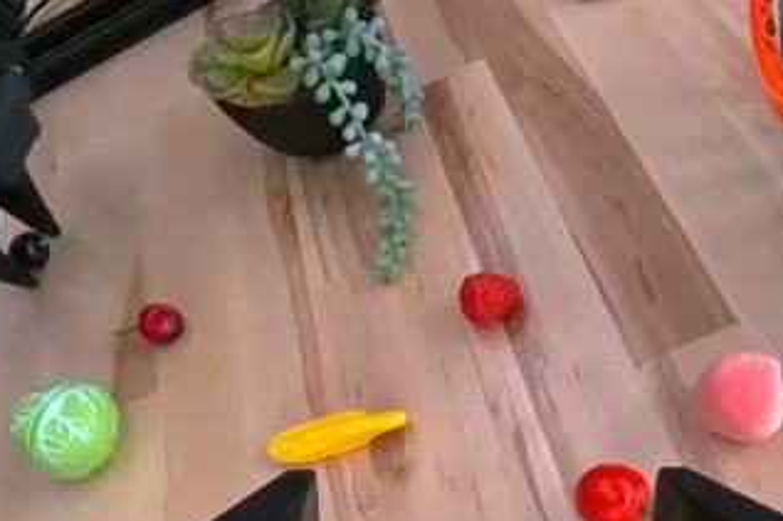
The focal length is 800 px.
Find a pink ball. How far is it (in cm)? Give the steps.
Position in the image: (737, 398)
Edge pixels: (738, 354), (738, 440)
Apparent size = 440 - 354 = 86 px
Physical size ≈ 3.0 cm
Distance from the camera = focal length * physical size / apparent size = 800 * 3.0 / 86 = 27.9 cm
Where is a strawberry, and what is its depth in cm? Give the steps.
Position in the image: (490, 290)
Edge pixels: (460, 298), (522, 298)
Apparent size = 522 - 460 = 62 px
Physical size ≈ 2.7 cm
Distance from the camera = focal length * physical size / apparent size = 800 * 2.7 / 62 = 34.8 cm
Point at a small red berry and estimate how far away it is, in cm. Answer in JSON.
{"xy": [161, 324], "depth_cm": 42.3}
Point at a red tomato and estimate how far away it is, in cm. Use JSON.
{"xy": [611, 490], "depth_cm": 28.2}
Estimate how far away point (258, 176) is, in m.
0.479
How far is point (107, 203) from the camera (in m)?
0.526
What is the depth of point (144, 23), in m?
0.622
